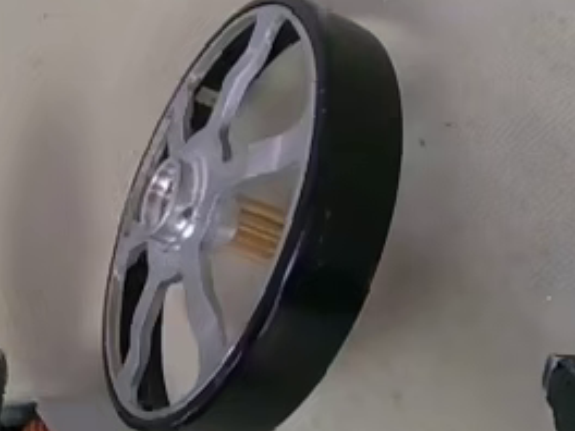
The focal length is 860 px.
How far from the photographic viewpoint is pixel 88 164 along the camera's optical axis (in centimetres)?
24.8

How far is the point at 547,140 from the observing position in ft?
0.41

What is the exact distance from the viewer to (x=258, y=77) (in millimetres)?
172

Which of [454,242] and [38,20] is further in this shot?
[38,20]

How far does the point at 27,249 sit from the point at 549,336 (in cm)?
20.4

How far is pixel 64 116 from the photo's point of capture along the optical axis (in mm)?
261

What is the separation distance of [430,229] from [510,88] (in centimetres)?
2.6

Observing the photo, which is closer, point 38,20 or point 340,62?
point 340,62

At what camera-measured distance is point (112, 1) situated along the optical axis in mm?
235

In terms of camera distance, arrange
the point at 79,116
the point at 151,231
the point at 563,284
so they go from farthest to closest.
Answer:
1. the point at 79,116
2. the point at 151,231
3. the point at 563,284

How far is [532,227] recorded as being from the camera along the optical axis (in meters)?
0.13

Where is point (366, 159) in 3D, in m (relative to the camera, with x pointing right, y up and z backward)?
(0.011, 0.008, -0.125)

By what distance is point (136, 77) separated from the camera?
0.23 metres

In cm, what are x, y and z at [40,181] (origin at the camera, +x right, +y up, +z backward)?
(-8.3, 1.2, -27.7)

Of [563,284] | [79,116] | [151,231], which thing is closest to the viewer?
[563,284]

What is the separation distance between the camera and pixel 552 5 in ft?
0.41

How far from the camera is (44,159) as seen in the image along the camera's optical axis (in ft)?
0.90

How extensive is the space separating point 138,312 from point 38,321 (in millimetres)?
125

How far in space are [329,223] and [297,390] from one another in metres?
0.03

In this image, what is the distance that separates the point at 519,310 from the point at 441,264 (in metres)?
0.02

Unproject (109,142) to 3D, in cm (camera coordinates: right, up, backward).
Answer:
(-5.0, 2.1, -23.6)

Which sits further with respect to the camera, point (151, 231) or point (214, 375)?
point (151, 231)
